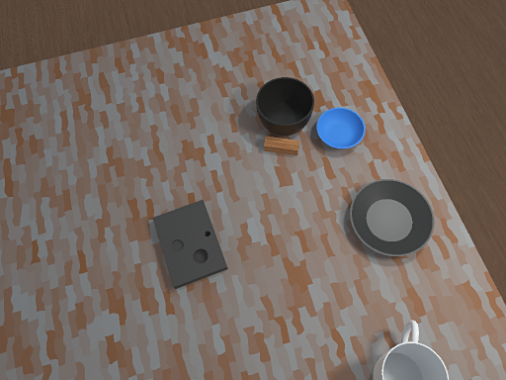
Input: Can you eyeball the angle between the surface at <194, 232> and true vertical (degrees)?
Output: 90
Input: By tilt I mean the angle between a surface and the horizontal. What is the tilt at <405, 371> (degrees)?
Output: 0
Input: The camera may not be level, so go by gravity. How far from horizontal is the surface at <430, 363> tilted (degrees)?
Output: 86
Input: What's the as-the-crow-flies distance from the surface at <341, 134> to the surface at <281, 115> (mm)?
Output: 128
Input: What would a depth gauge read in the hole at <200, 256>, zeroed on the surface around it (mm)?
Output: 11
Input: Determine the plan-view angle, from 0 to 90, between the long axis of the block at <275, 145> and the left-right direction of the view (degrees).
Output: 10
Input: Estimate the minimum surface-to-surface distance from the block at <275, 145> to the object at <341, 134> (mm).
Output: 38
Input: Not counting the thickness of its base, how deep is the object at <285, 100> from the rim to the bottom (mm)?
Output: 60
